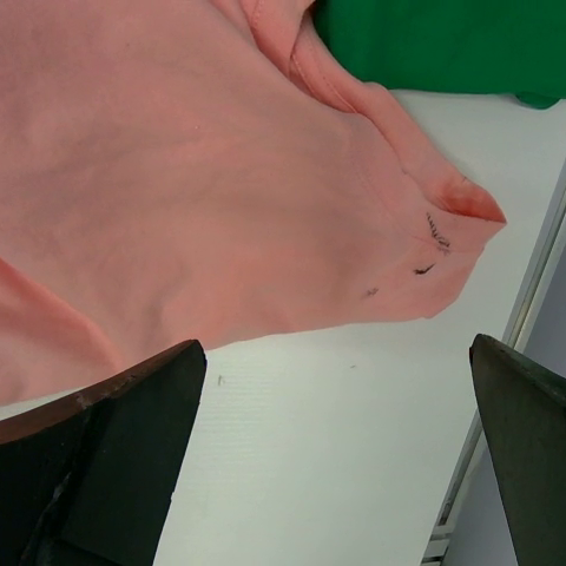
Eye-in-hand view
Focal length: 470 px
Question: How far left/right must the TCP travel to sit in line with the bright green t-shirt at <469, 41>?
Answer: 0.063 m right.

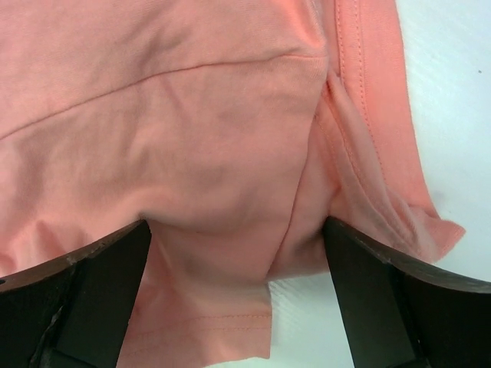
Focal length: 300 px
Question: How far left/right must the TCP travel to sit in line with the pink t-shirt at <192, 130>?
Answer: 0.017 m left.

